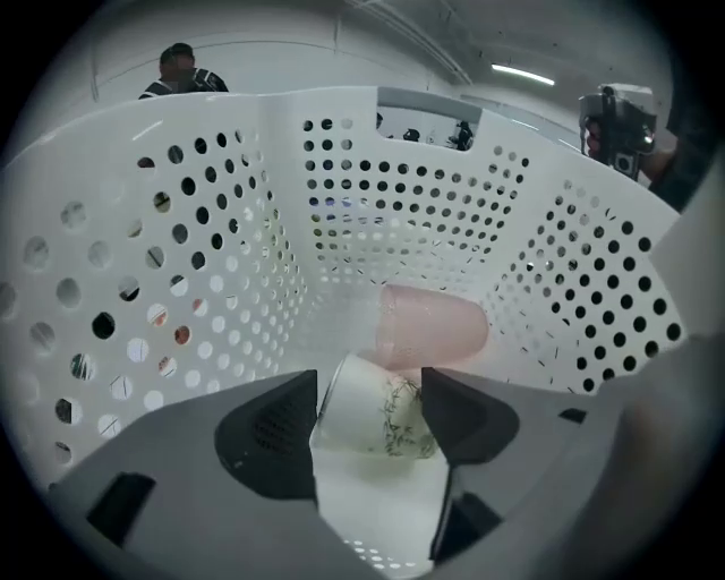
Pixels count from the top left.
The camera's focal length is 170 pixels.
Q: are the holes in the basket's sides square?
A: no, they're round
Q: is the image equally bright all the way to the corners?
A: no, the corners are black
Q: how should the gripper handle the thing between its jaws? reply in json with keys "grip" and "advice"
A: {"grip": "gentle, on opposite sides", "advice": "close slowly so it isn't squashed, then lift it clear of the basket walls"}
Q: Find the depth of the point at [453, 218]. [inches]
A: approx. 5.6 inches
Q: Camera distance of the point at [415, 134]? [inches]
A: approx. 86.4 inches
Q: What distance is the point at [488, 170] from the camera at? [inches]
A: approx. 4.3 inches
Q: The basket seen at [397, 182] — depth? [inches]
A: approx. 5.0 inches
